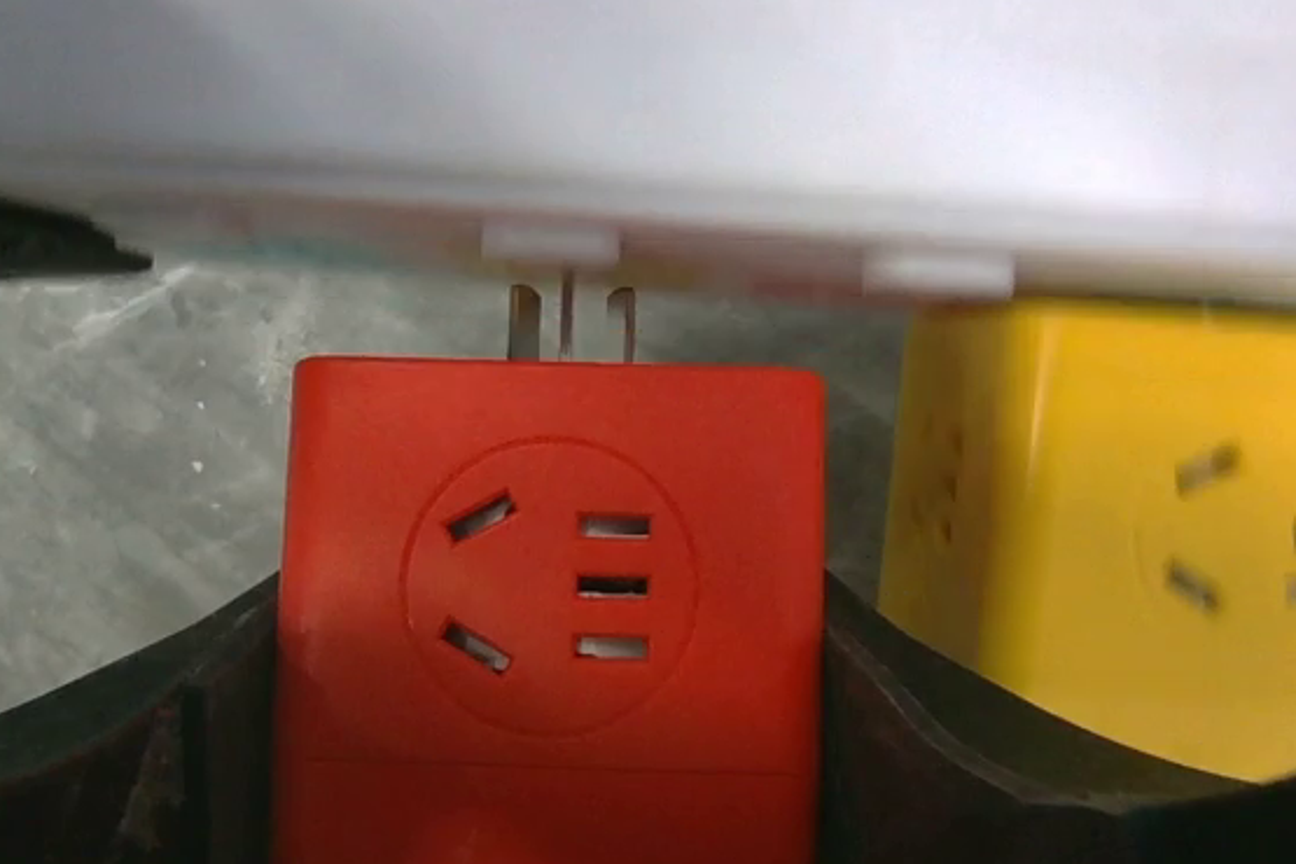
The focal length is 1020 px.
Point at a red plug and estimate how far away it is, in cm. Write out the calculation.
Position in the image: (554, 545)
Edges: (281, 631), (817, 648)
Size in the image = sqrt((817 - 281)^2 + (648 - 631)^2) = 536 px
Actual size: about 5.7 cm
Depth = focal length * actual size / size in the image = 1020 * 5.7 / 536 = 10.8 cm
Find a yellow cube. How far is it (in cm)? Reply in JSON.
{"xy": [1208, 491], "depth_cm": 11.0}
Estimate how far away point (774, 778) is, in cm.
10.6
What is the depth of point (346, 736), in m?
0.106
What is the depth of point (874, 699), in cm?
9.2
